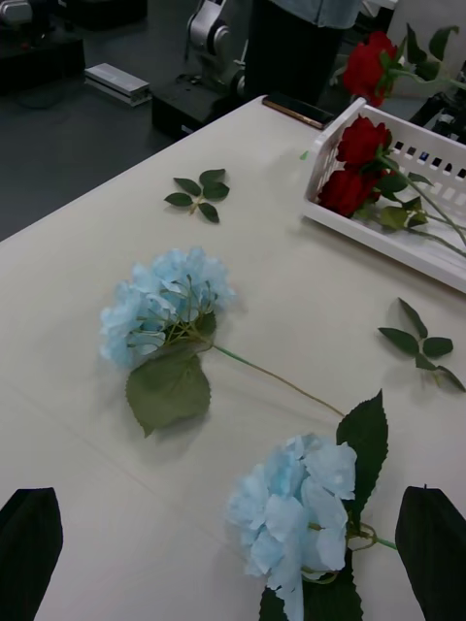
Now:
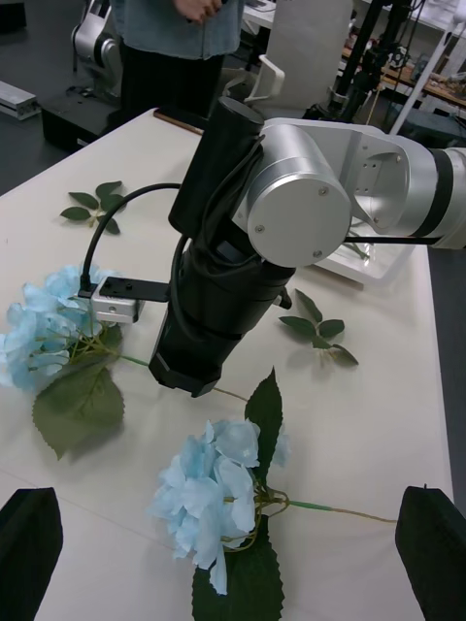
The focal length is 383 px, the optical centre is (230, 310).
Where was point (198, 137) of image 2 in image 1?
[305, 126]
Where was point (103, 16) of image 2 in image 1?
[220, 3]
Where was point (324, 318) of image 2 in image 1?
[430, 335]
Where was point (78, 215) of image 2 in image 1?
[180, 201]
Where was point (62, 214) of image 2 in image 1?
[166, 199]
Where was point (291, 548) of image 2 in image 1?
[371, 588]
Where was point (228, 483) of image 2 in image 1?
[315, 509]
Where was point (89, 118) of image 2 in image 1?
[195, 106]
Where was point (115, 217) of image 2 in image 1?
[215, 205]
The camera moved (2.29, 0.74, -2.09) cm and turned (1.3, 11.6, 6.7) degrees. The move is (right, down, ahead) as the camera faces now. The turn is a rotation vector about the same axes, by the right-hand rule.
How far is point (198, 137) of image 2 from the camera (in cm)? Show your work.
In image 1: (305, 126)
Lens distortion: small
Without the rotation = (305, 126) rotated by (-1.3, -11.6, -6.7) degrees = (205, 136)
Parallax in x = 205 - 198 = 7 px, too small to triangulate
Estimated depth ≈ 90.9 cm
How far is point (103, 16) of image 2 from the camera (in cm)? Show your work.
In image 1: (220, 3)
Lens distortion: too large to triangulate
Estimated depth ≈ 171.9 cm
